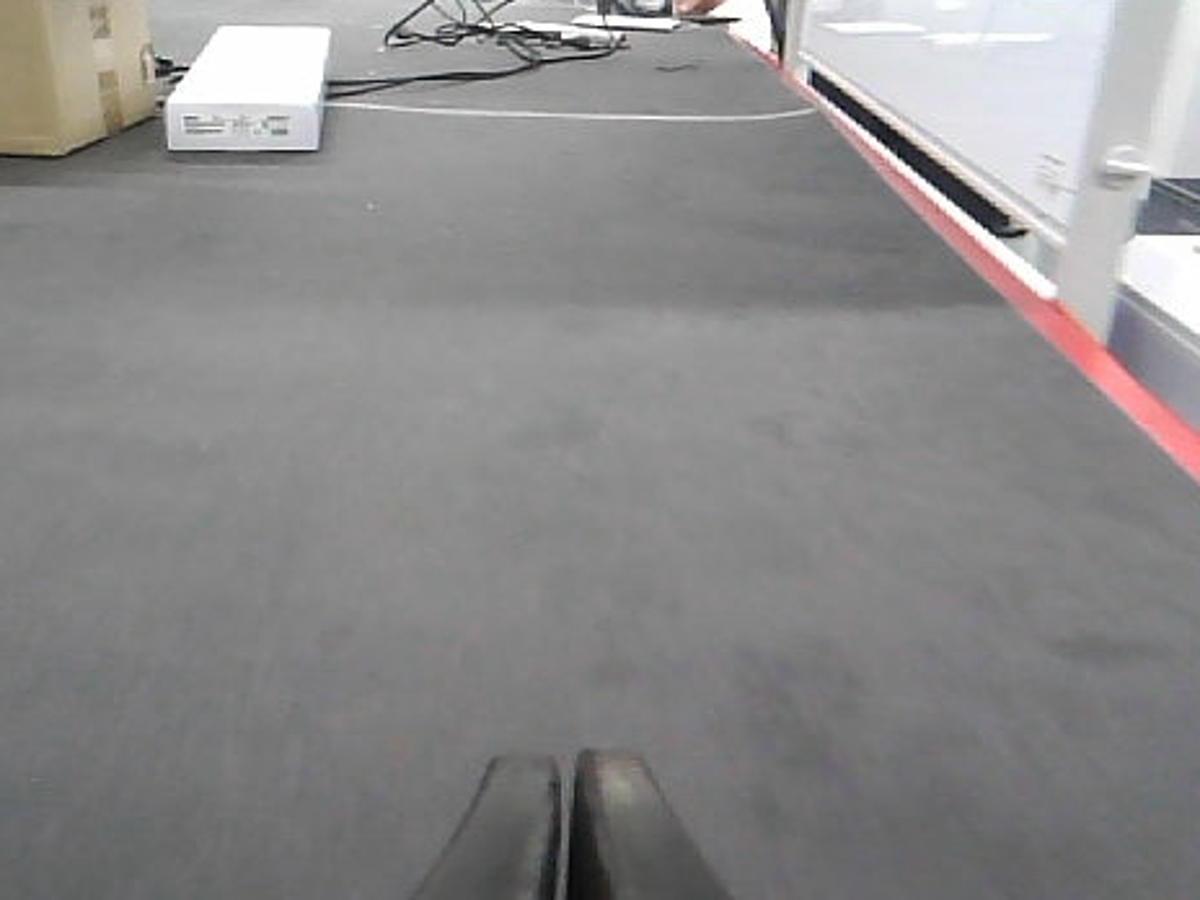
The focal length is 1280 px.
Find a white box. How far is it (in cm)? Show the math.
Position in the image: (249, 96)
Edge pixels: (177, 87), (321, 87)
Apparent size = 321 − 177 = 144 px
Actual size ≈ 13.7 cm
Depth = focal length × actual size / apparent size = 1280 × 13.7 / 144 = 121.8 cm
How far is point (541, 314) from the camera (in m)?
0.798
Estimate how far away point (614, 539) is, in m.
0.526
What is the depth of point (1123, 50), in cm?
78.6
